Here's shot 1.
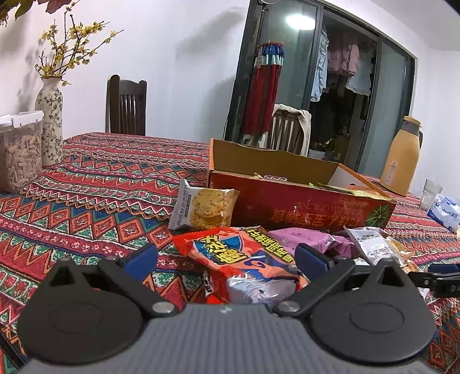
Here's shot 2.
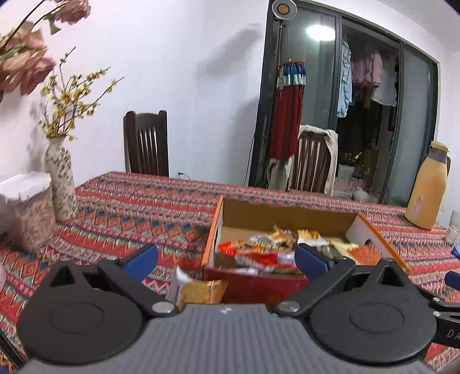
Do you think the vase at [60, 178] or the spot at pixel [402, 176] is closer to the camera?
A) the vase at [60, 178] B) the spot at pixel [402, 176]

A)

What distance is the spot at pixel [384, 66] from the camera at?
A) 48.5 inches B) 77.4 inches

B)

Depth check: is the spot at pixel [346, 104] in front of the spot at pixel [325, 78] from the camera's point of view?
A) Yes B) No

B)

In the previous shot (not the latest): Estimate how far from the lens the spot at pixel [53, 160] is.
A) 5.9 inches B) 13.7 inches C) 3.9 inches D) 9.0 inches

B)

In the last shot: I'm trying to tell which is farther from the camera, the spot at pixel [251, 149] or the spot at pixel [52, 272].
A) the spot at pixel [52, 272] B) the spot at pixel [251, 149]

B)

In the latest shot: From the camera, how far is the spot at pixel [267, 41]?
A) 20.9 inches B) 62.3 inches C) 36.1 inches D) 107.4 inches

B)

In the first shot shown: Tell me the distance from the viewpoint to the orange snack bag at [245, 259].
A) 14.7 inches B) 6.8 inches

B)

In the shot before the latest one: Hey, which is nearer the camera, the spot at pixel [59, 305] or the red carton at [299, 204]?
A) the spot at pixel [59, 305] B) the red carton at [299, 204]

A)

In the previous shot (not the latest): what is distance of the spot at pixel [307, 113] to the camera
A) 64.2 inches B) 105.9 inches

A)

